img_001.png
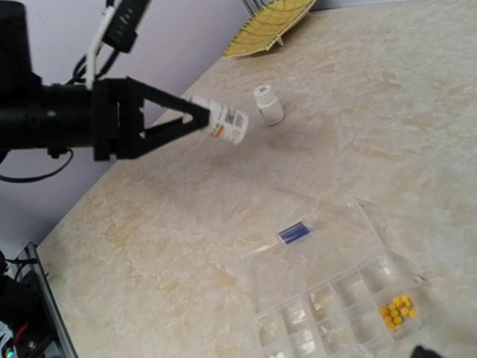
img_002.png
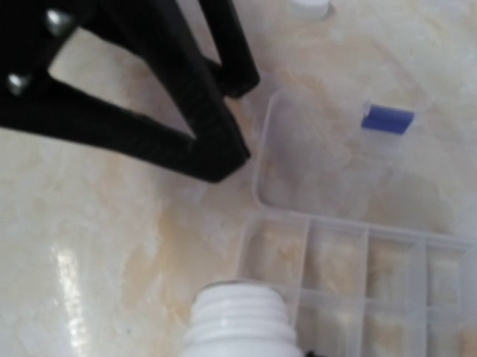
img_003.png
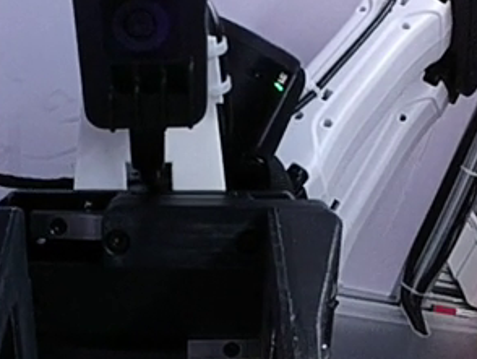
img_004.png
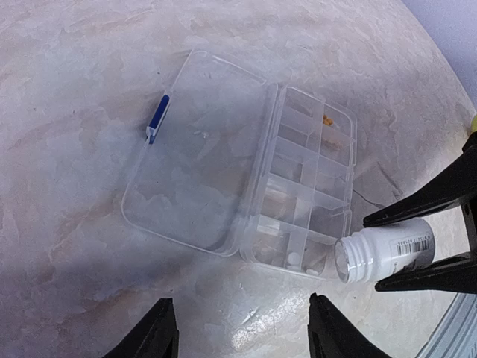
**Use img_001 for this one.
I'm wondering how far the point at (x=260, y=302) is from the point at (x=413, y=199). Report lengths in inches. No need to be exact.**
roughly 6 inches

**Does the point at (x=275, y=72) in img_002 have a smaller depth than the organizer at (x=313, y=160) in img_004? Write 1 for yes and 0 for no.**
0

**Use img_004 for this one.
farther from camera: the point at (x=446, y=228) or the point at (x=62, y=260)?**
the point at (x=446, y=228)

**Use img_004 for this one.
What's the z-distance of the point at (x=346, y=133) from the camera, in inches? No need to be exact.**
roughly 8 inches

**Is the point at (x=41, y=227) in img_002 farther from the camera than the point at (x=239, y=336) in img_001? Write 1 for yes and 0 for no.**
0

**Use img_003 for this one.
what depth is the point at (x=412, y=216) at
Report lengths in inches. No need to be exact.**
roughly 28 inches

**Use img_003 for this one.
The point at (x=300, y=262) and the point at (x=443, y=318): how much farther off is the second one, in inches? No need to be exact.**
roughly 24 inches

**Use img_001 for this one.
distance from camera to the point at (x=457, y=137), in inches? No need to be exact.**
roughly 13 inches

